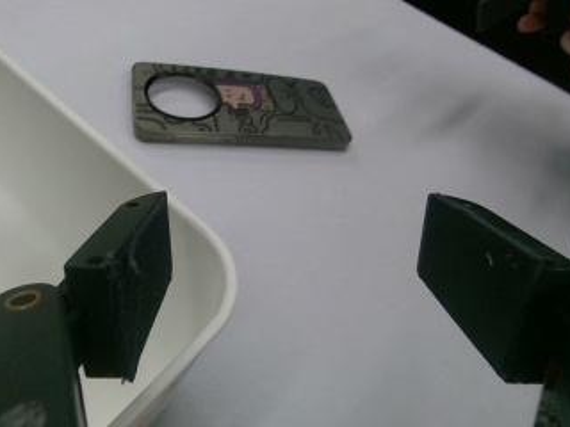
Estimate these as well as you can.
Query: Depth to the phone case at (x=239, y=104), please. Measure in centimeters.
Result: Looks like 29.0cm.
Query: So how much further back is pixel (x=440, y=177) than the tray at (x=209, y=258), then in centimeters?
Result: About 22.3cm further away.
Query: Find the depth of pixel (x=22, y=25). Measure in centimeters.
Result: Roughly 28.9cm.
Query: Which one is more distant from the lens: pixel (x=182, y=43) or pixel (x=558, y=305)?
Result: Pixel (x=182, y=43) is farther.
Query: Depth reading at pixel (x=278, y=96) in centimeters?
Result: Close to 31.1cm.
